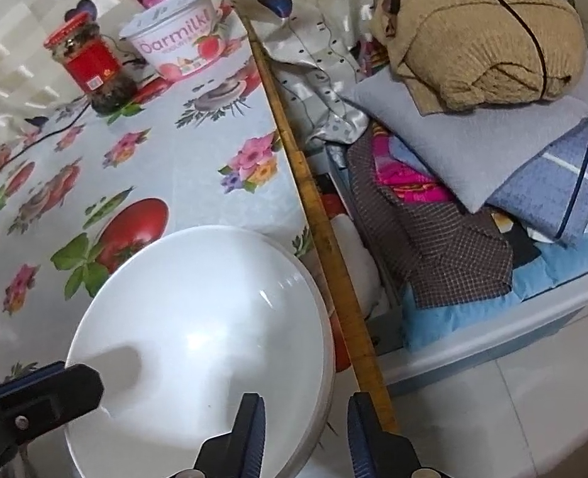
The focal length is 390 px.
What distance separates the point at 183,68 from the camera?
1.318 ft

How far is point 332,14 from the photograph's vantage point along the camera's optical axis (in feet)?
1.67

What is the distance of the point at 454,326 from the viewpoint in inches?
17.99

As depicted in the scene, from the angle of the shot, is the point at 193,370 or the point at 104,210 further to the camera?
the point at 104,210

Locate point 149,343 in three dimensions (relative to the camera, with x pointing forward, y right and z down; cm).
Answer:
(15.9, -6.4, 4.5)

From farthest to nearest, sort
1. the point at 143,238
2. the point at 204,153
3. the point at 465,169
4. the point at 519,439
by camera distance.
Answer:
1. the point at 519,439
2. the point at 465,169
3. the point at 204,153
4. the point at 143,238

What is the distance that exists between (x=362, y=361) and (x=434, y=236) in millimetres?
369

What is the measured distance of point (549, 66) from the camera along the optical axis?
0.34 m

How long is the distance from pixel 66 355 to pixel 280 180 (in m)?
0.18

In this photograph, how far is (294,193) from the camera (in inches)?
8.83

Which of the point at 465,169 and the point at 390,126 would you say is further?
the point at 390,126

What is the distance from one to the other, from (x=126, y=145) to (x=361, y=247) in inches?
13.22

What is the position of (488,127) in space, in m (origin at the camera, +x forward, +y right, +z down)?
(0.419, 0.234, -0.145)

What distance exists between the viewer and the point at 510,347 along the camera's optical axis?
28.04 inches

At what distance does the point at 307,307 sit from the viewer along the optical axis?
0.414ft

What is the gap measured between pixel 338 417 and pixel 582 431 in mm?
812

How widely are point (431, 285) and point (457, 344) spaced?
0.288 ft

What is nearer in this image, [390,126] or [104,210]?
[104,210]

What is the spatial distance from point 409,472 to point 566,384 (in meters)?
0.86

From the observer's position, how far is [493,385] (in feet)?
2.33

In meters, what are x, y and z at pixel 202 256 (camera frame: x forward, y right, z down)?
(0.156, -0.037, 0.007)

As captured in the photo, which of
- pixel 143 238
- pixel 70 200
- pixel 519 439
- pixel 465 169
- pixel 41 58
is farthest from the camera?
pixel 519 439

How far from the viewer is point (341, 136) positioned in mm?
596
